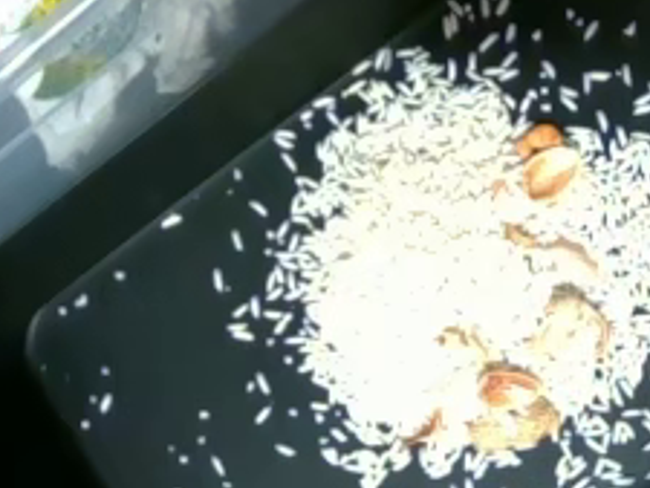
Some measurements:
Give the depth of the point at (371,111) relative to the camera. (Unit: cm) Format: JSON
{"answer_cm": 28.9}

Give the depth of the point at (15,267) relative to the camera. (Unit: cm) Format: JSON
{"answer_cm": 30.8}

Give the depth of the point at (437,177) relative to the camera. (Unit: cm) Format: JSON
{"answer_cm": 28.1}

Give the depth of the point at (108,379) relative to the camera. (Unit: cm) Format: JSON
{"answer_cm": 31.6}

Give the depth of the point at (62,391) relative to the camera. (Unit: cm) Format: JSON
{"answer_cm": 32.2}

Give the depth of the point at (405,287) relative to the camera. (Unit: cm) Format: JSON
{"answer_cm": 28.4}

